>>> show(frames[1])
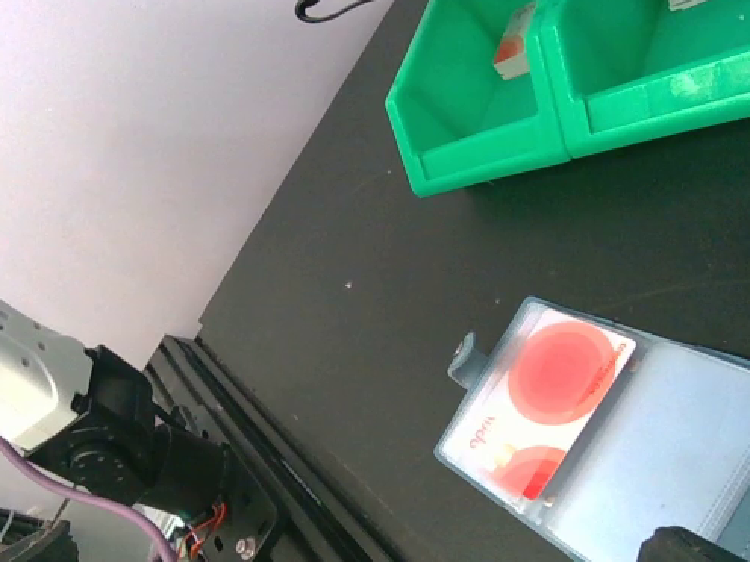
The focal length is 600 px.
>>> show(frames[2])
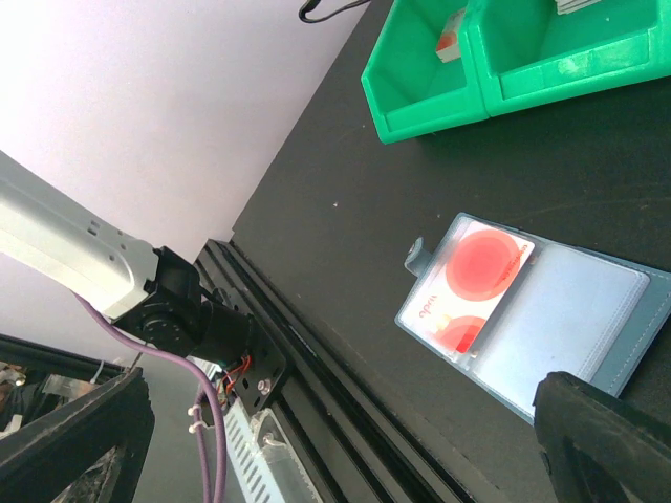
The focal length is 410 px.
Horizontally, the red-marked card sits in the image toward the right.
